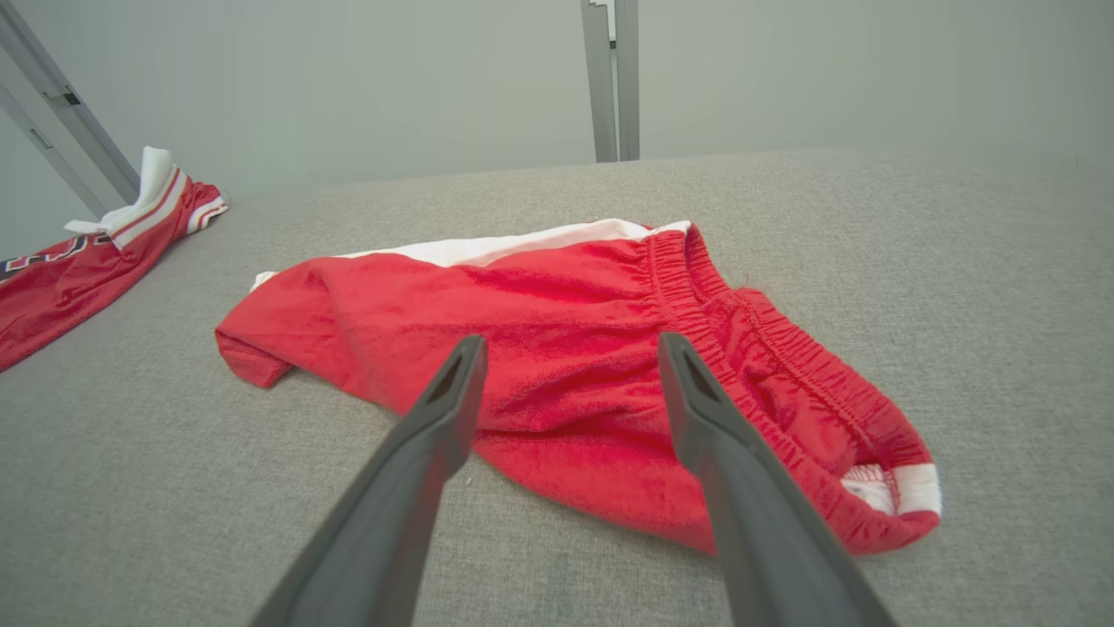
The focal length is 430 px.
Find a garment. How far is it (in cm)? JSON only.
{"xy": [570, 293], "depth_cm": 20.5}
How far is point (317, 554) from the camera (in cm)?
5.7
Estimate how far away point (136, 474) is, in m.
0.23
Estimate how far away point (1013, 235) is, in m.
0.26
